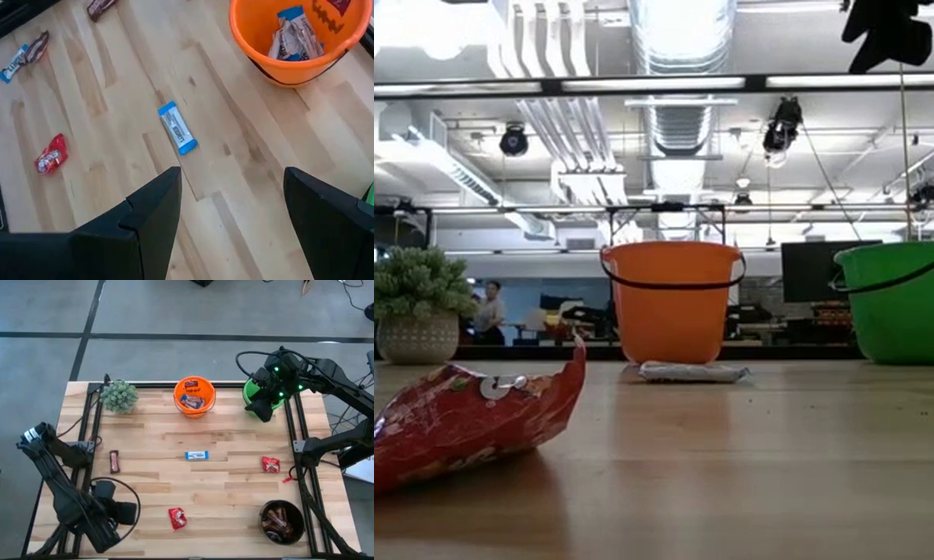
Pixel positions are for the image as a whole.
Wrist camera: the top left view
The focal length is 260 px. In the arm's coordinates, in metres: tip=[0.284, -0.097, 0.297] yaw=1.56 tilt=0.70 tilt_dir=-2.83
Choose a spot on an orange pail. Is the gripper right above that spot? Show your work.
Orange pail: at (304, 40)
Going straight down, the gripper lands at: (273, 205)
Offset right in the image ≈ 0.065 m
Offset up in the image ≈ 0.243 m
Image right, in the arm's axes = (cos(yaw), sin(yaw)) = (cos(1.56), sin(1.56)) = (0.011, 1.000)
Image up, in the arm's axes = (-sin(yaw), cos(yaw)) = (-1.000, 0.011)
Move = offset right × image right + offset up × image up = 0.065 × (0.011, 1.000) + 0.243 × (-1.000, 0.011) = (-0.242, 0.068) m
Target = tip + move = (0.284, -0.097) + (-0.242, 0.068) = (0.042, -0.029) m
Distance to move = √((-0.242)² + 0.068²) = 0.251 m
Lined up (within 0.02 m)? 0.251 ≥ 0.02, so no
